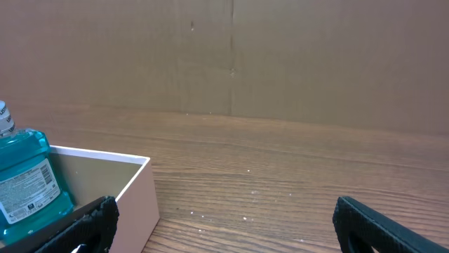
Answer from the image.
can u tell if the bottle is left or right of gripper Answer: Left
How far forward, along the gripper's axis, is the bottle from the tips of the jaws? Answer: Around 13.5 cm
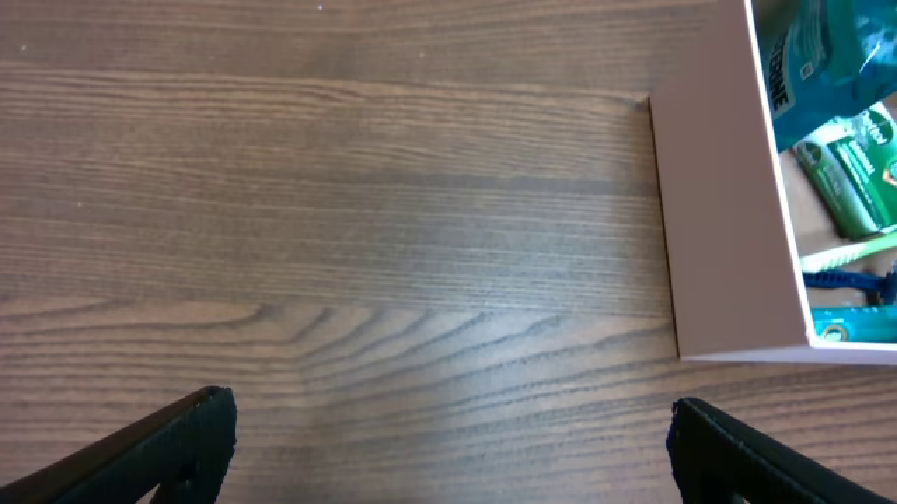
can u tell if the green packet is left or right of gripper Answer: Right
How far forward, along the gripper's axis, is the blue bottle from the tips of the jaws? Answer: Around 13.7 cm
